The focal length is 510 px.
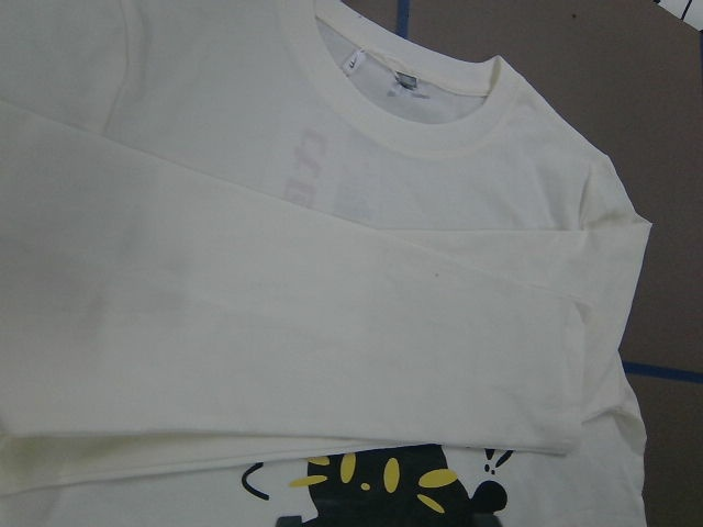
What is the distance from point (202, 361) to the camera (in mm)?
277

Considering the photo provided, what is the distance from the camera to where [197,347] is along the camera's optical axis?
0.276 metres

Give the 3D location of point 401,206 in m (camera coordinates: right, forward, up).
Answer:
(0.035, 0.357, 0.042)

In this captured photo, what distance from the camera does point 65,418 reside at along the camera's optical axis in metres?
0.243

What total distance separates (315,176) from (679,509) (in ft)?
1.375

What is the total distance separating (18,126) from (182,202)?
86 mm

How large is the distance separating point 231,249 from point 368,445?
14.4 centimetres

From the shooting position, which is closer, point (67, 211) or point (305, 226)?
point (67, 211)

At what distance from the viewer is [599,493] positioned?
39.5 centimetres

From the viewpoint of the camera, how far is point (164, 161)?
28.5 centimetres

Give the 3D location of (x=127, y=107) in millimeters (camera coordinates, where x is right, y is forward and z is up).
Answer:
(-124, 281, 88)

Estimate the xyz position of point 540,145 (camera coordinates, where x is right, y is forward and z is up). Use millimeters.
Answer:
(160, 433, 103)

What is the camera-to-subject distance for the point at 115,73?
0.924ft

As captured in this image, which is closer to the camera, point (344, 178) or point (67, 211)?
point (67, 211)

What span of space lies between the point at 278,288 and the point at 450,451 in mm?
160

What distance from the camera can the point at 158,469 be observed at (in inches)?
10.17

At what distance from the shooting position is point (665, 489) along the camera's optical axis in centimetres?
43.1

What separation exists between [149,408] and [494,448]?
9.04 inches

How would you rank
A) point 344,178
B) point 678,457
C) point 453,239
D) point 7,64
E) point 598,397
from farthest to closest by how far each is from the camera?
1. point 678,457
2. point 598,397
3. point 453,239
4. point 344,178
5. point 7,64

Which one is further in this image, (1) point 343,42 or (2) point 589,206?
(2) point 589,206

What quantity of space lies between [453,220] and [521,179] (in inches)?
3.28

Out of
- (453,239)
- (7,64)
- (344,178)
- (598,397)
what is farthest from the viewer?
(598,397)

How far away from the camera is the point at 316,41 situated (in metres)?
0.347
